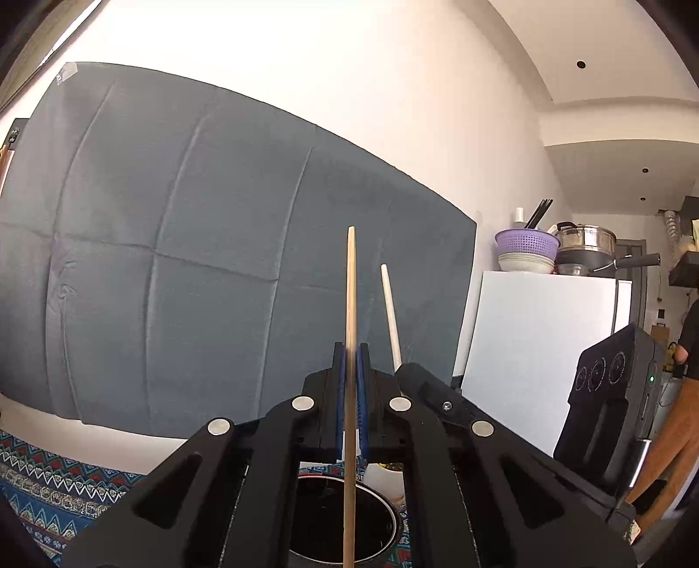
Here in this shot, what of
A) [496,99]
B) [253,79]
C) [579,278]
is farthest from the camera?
[496,99]

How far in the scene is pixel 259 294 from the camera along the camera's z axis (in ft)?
1.365

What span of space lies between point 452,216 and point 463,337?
1.232 ft

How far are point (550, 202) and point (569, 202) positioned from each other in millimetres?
2176

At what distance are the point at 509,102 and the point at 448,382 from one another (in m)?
1.449

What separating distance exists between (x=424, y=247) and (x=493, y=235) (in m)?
0.419

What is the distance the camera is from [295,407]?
7.6 centimetres

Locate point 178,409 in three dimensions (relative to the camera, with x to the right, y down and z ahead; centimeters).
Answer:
(-27.8, 20.4, 34.1)

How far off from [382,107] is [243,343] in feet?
1.919

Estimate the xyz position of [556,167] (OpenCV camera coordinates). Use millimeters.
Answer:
(1728, -979, 1585)

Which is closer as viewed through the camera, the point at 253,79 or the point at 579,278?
the point at 253,79

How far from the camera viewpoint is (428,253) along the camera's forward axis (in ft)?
2.130

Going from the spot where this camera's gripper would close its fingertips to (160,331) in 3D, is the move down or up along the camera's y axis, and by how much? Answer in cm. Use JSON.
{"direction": "down", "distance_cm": 3.5}

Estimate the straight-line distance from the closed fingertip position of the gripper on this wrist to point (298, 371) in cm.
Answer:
36.6

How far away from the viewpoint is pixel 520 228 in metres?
0.692

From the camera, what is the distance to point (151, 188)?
0.990 ft

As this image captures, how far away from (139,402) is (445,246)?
770mm

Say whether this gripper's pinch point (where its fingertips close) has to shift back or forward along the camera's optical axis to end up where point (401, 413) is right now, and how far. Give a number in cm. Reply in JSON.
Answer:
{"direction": "back", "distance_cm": 5.7}

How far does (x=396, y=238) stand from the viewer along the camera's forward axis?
0.580 m

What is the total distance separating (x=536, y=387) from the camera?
59.5 cm

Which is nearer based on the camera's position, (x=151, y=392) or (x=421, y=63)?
(x=151, y=392)

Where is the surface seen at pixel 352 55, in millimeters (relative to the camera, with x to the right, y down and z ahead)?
(10, -550, 474)

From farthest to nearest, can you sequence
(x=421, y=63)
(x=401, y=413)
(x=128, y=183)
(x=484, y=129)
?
(x=484, y=129), (x=421, y=63), (x=128, y=183), (x=401, y=413)

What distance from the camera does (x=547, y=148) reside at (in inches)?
57.16

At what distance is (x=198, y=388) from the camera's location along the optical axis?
362 mm

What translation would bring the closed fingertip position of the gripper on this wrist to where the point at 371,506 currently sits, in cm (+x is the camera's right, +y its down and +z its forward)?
(1.9, 14.7, 3.4)

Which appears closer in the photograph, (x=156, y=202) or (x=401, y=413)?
(x=401, y=413)
